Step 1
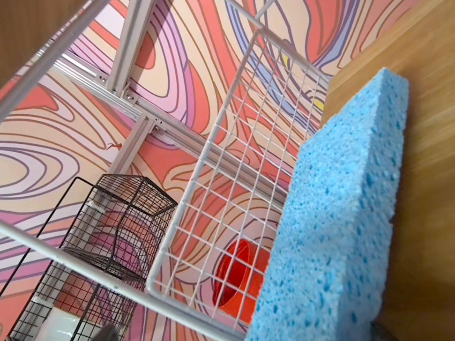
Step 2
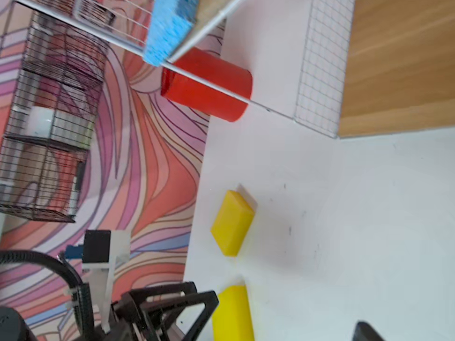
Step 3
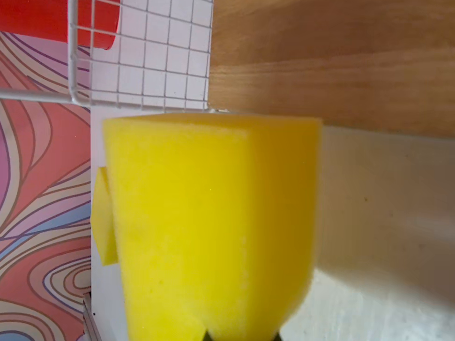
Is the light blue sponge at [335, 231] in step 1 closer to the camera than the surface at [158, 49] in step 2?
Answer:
yes
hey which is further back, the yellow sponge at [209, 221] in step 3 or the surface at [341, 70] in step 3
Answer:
surface at [341, 70] in step 3
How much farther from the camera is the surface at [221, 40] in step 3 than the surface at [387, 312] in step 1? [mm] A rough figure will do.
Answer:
60
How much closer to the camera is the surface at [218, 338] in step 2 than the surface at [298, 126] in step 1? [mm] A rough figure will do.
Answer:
93
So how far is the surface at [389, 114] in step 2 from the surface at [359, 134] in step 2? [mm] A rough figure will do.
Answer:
40
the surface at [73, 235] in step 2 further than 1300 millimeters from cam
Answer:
no
